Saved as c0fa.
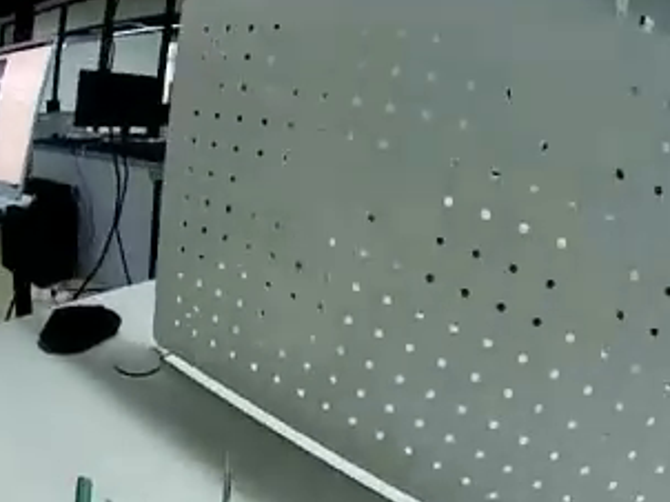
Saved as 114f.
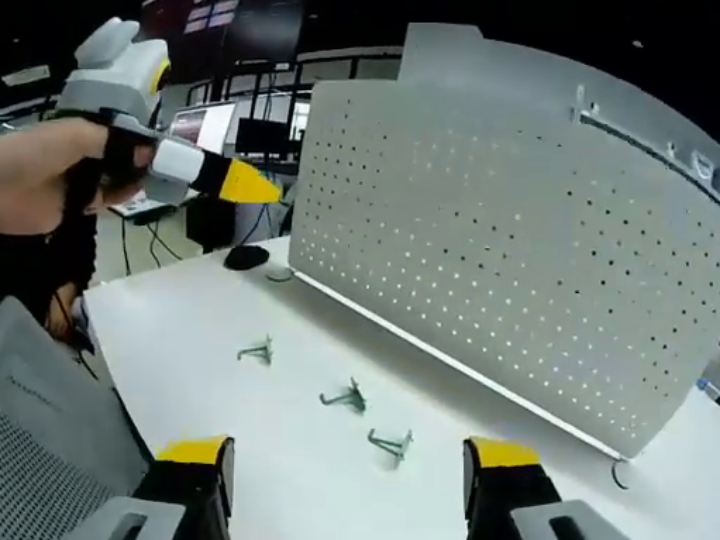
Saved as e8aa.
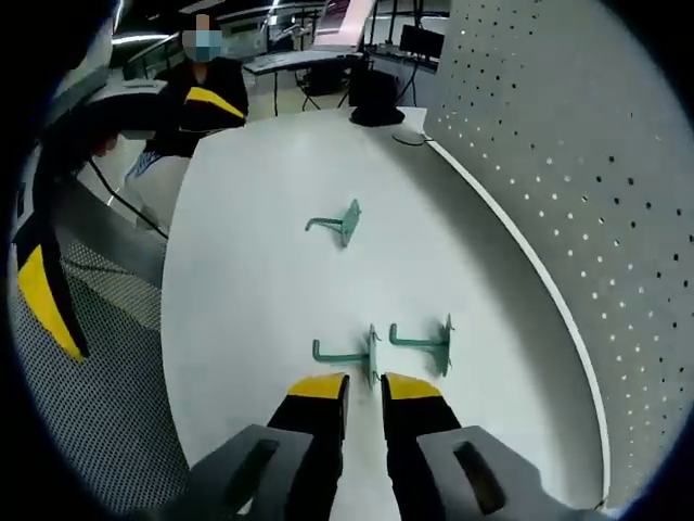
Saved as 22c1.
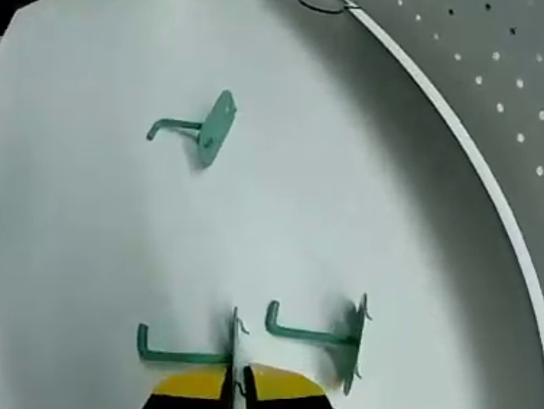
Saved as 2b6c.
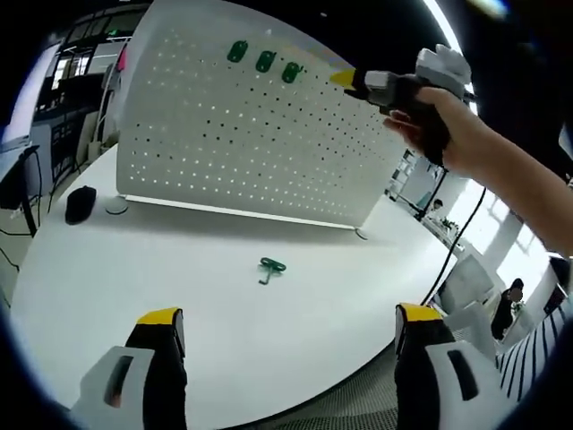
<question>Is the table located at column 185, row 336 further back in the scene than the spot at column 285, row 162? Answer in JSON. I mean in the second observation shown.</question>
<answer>{"estimate": false}</answer>
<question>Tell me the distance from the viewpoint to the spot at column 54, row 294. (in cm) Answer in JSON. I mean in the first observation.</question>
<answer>{"estimate_cm": 206.0}</answer>
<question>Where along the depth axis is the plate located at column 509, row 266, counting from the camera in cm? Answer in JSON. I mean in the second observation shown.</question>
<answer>{"estimate_cm": 33.5}</answer>
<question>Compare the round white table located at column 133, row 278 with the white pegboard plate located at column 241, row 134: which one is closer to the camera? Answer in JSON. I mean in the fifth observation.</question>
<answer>{"estimate": "round white table"}</answer>
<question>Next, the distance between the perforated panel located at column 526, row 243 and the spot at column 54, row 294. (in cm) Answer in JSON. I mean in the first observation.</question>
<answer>{"estimate_cm": 235.8}</answer>
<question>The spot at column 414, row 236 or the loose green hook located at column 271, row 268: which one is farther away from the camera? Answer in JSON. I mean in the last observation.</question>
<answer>{"estimate": "spot at column 414, row 236"}</answer>
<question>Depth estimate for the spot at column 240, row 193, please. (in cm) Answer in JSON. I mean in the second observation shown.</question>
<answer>{"estimate_cm": 18.0}</answer>
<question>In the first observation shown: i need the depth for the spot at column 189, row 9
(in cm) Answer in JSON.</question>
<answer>{"estimate_cm": 38.0}</answer>
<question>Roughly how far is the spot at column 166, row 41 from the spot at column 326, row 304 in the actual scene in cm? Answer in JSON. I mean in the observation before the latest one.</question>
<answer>{"estimate_cm": 22.1}</answer>
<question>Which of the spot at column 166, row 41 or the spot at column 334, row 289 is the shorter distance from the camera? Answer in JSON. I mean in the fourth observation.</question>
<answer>{"estimate": "spot at column 334, row 289"}</answer>
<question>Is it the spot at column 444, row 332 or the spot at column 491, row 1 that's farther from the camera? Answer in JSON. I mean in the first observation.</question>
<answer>{"estimate": "spot at column 444, row 332"}</answer>
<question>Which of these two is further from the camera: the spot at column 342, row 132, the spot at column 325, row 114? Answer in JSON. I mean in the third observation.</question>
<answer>{"estimate": "spot at column 325, row 114"}</answer>
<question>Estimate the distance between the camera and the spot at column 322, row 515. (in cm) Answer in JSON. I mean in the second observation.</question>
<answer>{"estimate_cm": 18.0}</answer>
